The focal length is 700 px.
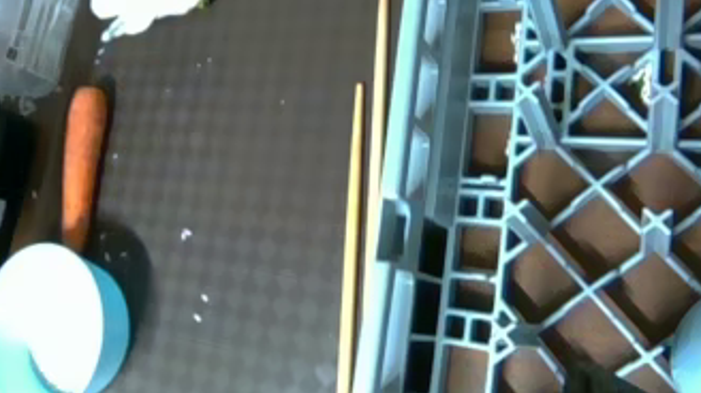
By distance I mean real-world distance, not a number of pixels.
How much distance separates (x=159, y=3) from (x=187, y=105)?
0.262 ft

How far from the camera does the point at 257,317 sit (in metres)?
0.449

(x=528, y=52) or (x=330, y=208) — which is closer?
(x=528, y=52)

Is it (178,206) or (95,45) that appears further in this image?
(95,45)

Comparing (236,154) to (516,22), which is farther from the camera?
(236,154)

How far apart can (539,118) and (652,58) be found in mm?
62

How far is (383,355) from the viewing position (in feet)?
1.067

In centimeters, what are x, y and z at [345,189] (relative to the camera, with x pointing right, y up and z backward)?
(-0.5, 0.5, -44.4)

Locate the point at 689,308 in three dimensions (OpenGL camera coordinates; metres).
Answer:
(0.158, -0.053, -0.367)

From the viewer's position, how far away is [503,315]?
389mm

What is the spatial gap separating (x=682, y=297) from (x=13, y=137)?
47.5cm

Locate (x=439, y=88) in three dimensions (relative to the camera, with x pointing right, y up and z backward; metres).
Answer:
(0.044, 0.056, -0.373)

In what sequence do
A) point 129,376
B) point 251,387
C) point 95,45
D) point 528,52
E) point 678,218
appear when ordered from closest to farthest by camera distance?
point 678,218, point 528,52, point 251,387, point 129,376, point 95,45

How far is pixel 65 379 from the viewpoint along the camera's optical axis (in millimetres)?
489

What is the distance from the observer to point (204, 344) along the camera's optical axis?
18.11 inches

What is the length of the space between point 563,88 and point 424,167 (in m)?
0.097

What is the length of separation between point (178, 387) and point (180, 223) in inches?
4.45

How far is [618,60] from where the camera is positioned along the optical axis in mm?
395

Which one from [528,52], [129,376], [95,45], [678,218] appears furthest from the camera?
[95,45]

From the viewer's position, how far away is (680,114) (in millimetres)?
382

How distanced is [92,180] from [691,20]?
0.398 m

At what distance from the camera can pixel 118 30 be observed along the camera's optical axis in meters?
0.520

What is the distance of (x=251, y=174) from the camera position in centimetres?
47.1
